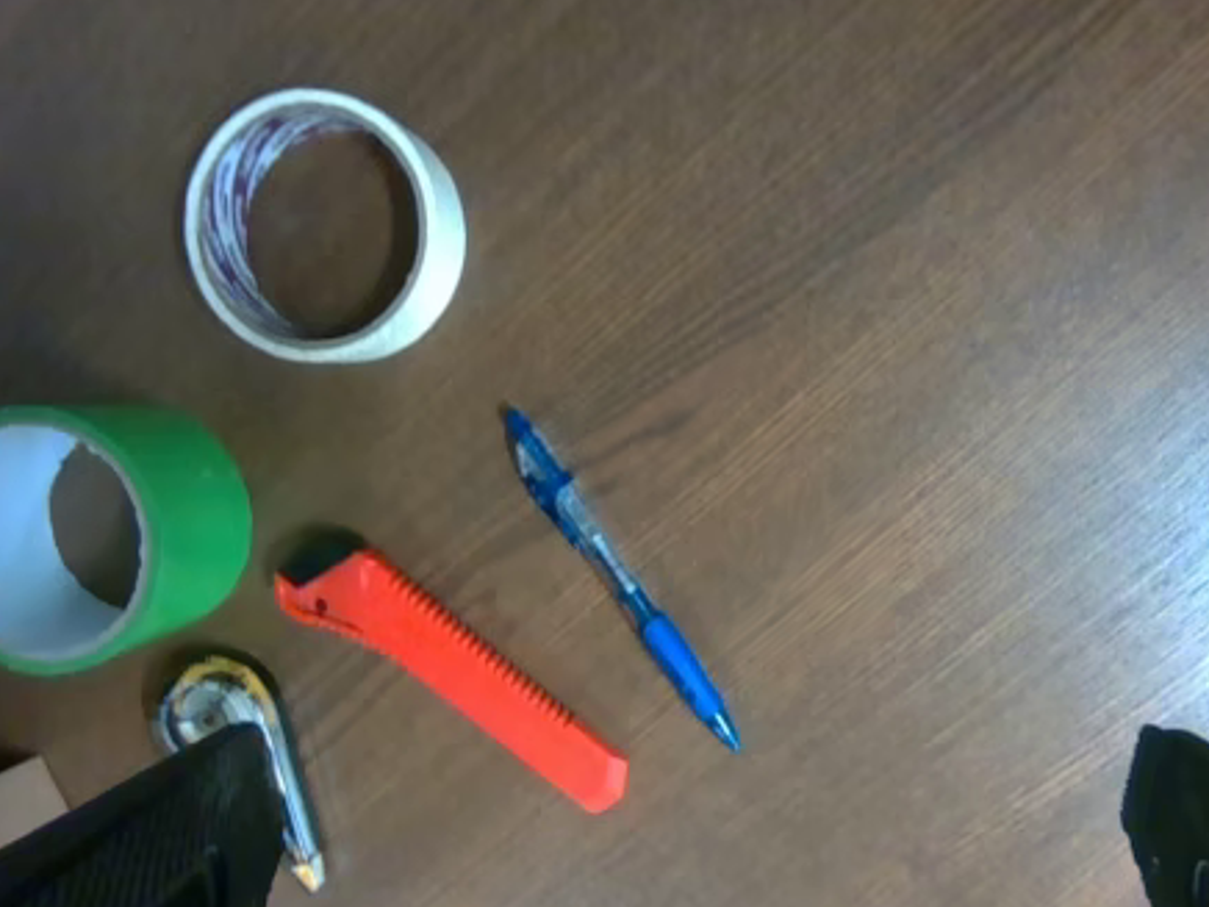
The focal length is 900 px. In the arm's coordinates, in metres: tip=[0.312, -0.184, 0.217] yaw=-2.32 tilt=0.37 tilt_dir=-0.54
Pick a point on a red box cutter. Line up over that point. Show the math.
Red box cutter: pixel (345, 594)
Where the gripper would land: (764, 497)
Offset right in the picture ≈ -0.148 m
Offset up in the picture ≈ -0.036 m
Picture right, in the arm's axes = (cos(yaw), sin(yaw)) = (cos(-2.32), sin(-2.32)) = (-0.681, -0.732)
Picture up, in the arm's axes = (-sin(yaw), cos(yaw)) = (0.732, -0.681)
Move = offset right * picture right + offset up * picture up = -0.148 * (-0.681, -0.732) + (-0.036) * (0.732, -0.681) = (0.074, 0.133) m
New position = tip + move = (0.312, -0.184) + (0.074, 0.133) = (0.386, -0.051) m
Distance to move = sqrt(0.074^2 + 0.133^2) = 0.152 m
Already lined up (within 0.02 m)? 0.152 >= 0.02, so no
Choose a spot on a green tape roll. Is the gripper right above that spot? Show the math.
Green tape roll: pixel (12, 600)
Where the gripper would land: (764, 497)
Offset right in the picture ≈ -0.263 m
Offset up in the picture ≈ -0.037 m
Picture right, in the arm's axes = (cos(yaw), sin(yaw)) = (cos(-2.32), sin(-2.32)) = (-0.681, -0.732)
Picture up, in the arm's axes = (-sin(yaw), cos(yaw)) = (0.732, -0.681)
Move = offset right * picture right + offset up * picture up = -0.263 * (-0.681, -0.732) + (-0.037) * (0.732, -0.681) = (0.152, 0.218) m
New position = tip + move = (0.312, -0.184) + (0.152, 0.218) = (0.464, 0.034) m
Distance to move = sqrt(0.152^2 + 0.218^2) = 0.266 m
Lined up (within 0.02 m)? 0.266 >= 0.02, so no
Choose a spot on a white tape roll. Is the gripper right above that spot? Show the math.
White tape roll: pixel (289, 115)
Where the gripper would land: (764, 497)
Offset right in the picture ≈ -0.162 m
Offset up in the picture ≈ 0.131 m
Picture right, in the arm's axes = (cos(yaw), sin(yaw)) = (cos(-2.32), sin(-2.32)) = (-0.681, -0.732)
Picture up, in the arm's axes = (-sin(yaw), cos(yaw)) = (0.732, -0.681)
Move = offset right * picture right + offset up * picture up = -0.162 * (-0.681, -0.732) + 0.131 * (0.732, -0.681) = (0.206, 0.029) m
New position = tip + move = (0.312, -0.184) + (0.206, 0.029) = (0.518, -0.155) m
Distance to move = sqrt(0.206^2 + 0.029^2) = 0.208 m
Lined up (within 0.02 m)? 0.208 >= 0.02, so no
